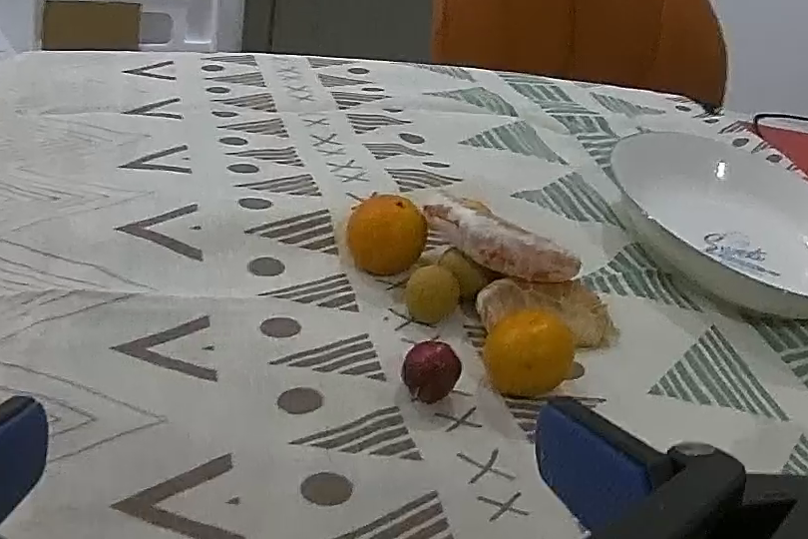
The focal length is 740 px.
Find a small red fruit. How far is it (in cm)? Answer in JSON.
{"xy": [432, 368], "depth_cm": 29.2}
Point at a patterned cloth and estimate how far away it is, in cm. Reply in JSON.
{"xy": [111, 238], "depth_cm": 37.1}
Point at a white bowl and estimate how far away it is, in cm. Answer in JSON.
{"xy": [731, 220], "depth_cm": 46.0}
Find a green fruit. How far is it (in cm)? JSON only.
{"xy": [432, 286], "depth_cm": 34.1}
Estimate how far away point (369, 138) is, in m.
0.512
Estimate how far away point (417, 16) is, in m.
1.868
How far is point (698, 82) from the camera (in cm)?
92.2
